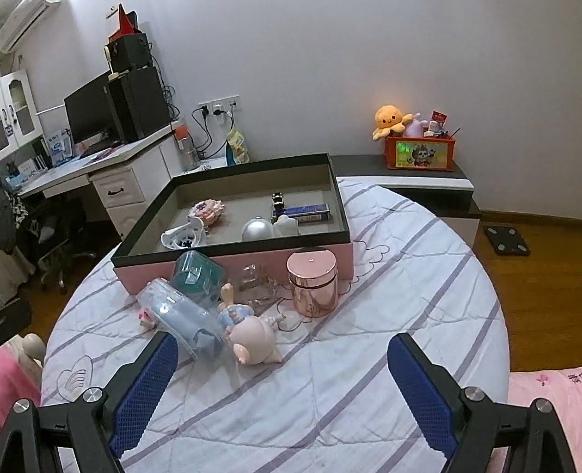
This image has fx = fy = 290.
true distance the point at (318, 229) to the point at (411, 187) (meters) = 0.894
true distance the point at (161, 61) to the point at (456, 402) (meters) = 1.781
true distance the point at (114, 165) to the point at (378, 83) (meters) = 1.314
farther one between the point at (411, 187) and the point at (466, 170) = point at (466, 170)
the point at (456, 402) depth from viewpoint (meters) = 0.061
depth of the point at (318, 229) (meters) = 0.371
camera range to the point at (378, 83) (meters) = 1.216
the point at (114, 165) distance to camera (meters) = 1.126
